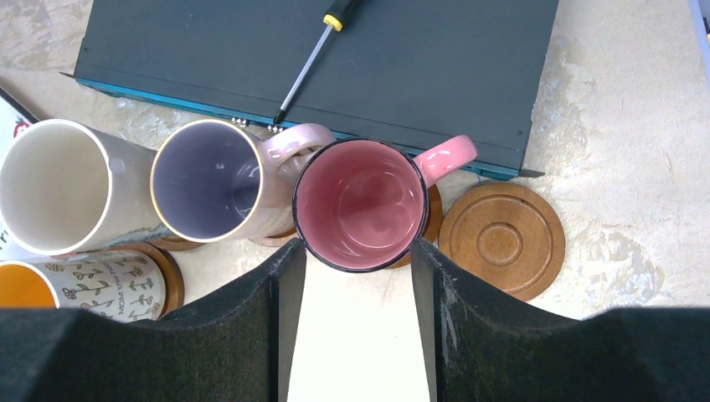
Which side of the image centre is crowded by the purple-lined cup at (223, 173), left or right? Answer: left
If the arm adds an item to the left end of the row formed by the pink cup at (361, 196) and the purple-lined cup at (223, 173), which one does it go next to, the pink cup at (361, 196) or the purple-lined cup at (223, 173)? Answer: the purple-lined cup
